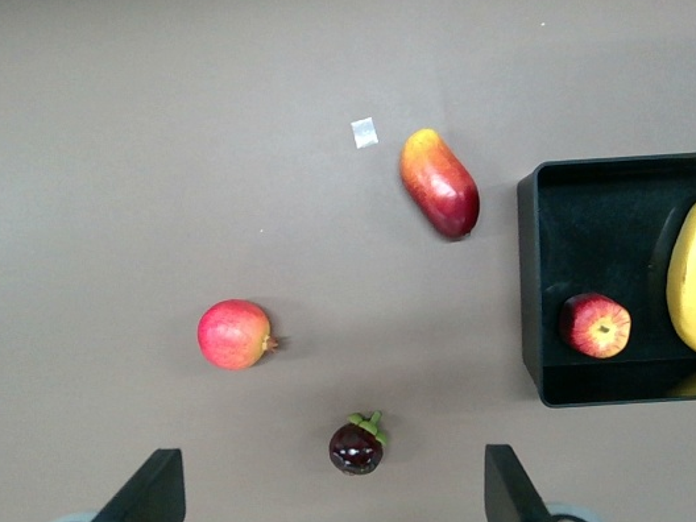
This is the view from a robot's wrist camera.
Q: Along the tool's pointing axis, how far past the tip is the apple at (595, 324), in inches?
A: Approx. 14.4 in.
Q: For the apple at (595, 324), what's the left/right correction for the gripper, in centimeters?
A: Estimate: 24.5 cm to the right.
